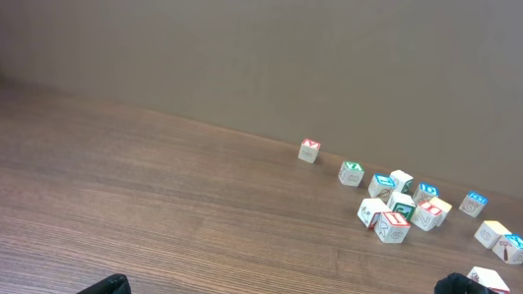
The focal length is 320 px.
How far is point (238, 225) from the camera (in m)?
0.385
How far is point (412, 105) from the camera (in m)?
0.588
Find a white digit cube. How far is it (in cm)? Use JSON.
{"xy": [351, 172], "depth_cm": 53.0}
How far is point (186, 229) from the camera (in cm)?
35.7
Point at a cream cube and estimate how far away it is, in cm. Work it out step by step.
Pixel: (372, 207)
Endpoints: (362, 219), (382, 200)
Size in the image = sqrt((382 - 362)^2 + (219 - 200)^2) = 28 px
Physical size ≈ 3.9 cm
Distance = focal length * physical size / size in the image = 320 * 3.9 / 28 = 44.6 cm
